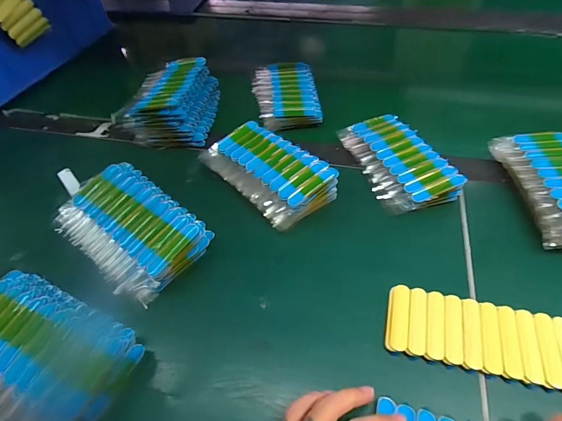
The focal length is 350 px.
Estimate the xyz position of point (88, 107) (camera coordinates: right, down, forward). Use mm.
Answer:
(-372, -201, 704)

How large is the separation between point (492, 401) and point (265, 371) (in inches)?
7.27

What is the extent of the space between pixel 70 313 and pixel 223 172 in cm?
21.7

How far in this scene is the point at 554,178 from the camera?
360 mm

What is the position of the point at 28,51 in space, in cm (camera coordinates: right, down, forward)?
(-43.4, -27.5, 63.0)

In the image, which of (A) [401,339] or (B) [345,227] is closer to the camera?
(A) [401,339]

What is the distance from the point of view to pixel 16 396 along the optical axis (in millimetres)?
282

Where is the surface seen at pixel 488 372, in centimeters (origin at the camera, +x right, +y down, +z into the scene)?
(17.1, 13.3, 27.9)

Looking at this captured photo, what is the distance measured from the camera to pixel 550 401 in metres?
0.266

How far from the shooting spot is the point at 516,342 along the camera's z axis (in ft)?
0.951

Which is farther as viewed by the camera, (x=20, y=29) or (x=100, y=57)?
(x=100, y=57)

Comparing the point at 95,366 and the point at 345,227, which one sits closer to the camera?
the point at 95,366

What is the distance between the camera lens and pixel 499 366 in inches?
11.01

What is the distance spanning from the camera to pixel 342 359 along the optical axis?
307 mm

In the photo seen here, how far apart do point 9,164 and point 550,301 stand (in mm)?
800

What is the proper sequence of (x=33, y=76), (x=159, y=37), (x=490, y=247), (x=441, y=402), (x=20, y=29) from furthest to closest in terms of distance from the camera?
(x=159, y=37), (x=33, y=76), (x=20, y=29), (x=490, y=247), (x=441, y=402)

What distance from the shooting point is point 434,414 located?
26.7 centimetres

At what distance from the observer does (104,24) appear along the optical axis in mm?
760

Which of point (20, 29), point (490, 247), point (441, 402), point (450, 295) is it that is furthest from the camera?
point (20, 29)

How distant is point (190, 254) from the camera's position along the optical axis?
361mm

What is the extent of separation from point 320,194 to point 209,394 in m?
0.219

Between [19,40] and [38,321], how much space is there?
0.502m

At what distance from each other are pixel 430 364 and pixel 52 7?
2.570ft
